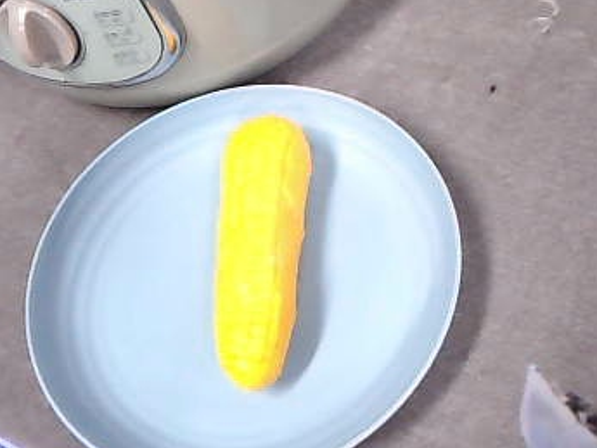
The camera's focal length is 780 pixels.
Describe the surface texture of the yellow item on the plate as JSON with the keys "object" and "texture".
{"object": "yellow corn", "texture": "bumpy rows of kernels"}
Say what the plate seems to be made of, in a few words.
Probably plastic
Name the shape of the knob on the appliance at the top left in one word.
Round
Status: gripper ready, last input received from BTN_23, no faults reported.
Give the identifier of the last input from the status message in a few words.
BTN_23
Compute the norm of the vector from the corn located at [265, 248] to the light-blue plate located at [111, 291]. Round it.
approx. 4 in
